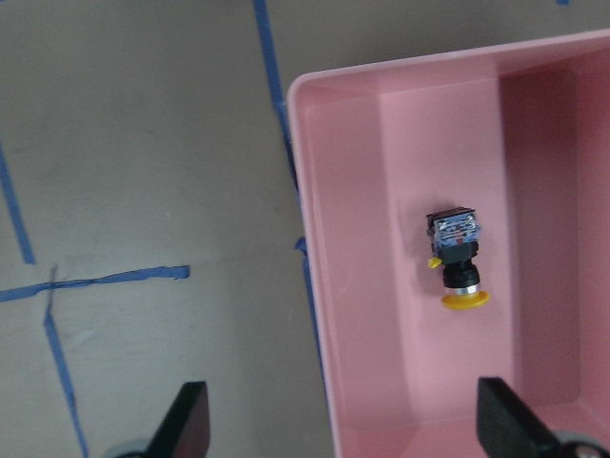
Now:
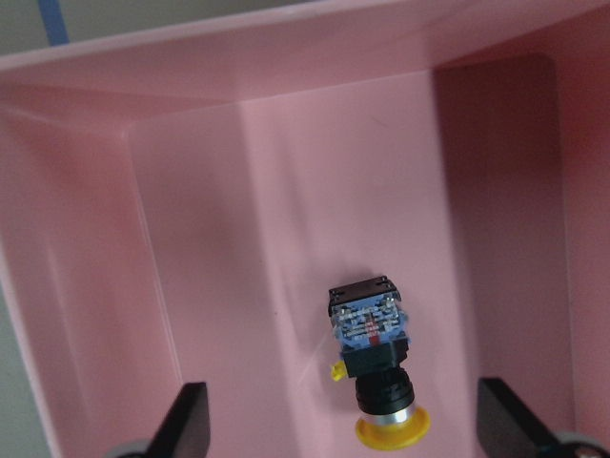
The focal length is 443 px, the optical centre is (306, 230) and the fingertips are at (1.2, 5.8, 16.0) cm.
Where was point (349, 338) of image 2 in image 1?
[444, 240]
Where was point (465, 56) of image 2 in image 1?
[520, 70]
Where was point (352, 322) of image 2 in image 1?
[446, 230]
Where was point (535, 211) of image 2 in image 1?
[558, 169]
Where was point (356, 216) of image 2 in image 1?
[446, 168]
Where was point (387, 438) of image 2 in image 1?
[462, 302]
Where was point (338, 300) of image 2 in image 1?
[437, 217]
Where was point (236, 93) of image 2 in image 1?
[377, 89]
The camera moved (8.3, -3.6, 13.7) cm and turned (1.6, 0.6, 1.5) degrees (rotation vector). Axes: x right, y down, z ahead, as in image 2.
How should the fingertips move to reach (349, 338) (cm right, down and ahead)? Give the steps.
Match in image 1: (444, 240)
Lens distortion: small
With the camera's turn undone = (444, 240) rotated by (-1.6, -0.6, -1.5) degrees = (439, 249)
Parallax in x = 439 - 349 = 90 px
Pixels from centre = 439 - 306 = 133 px
Depth = (focal length · move right - pixels from centre · move ahead) / parallax = (443 · 8.3 - 133 · 13.7) / 90 = (3676.9 - 1822.1) / 90 = 1854.8 / 90 = 20.6 cm
Right of the camera = (x - centre x) · depth / focal length = (349 - 306) · 20.6 / 443 = 2.0 cm
Down from the camera = (y - centre y) · depth / focal length = (338 - 230) · 20.6 / 443 = 5.0 cm
Offset = (right, down, depth) - fingertips = (2.0, 5.0, 20.6) - (1.2, 5.8, 16.0) = (0.8, -0.8, 4.6) cm
Between the fingers? no
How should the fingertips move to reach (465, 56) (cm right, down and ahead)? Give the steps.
Match in image 1: (520, 70)
Lens distortion: small
With the camera's turn undone = (520, 70) rotated by (-1.6, -0.6, -1.5) degrees = (508, 79)
Parallax in x = 508 - 465 = 43 px
Pixels from centre = 508 - 306 = 202 px
Depth = (focal length · move right - pixels from centre · move ahead) / parallax = (443 · 8.3 - 202 · 13.7) / 43 = (3676.9 - 2767.4) / 43 = 909.5 / 43 = 21.2 cm
Right of the camera = (x - centre x) · depth / focal length = (465 - 306) · 21.2 / 443 = 7.6 cm
Down from the camera = (y - centre y) · depth / focal length = (56 - 230) · 21.2 / 443 = -8.3 cm
Offset = (right, down, depth) - fingertips = (7.6, -8.3, 21.2) - (1.2, 5.8, 16.0) = (6.4, -14.1, 5.2) cm
Between the fingers? no
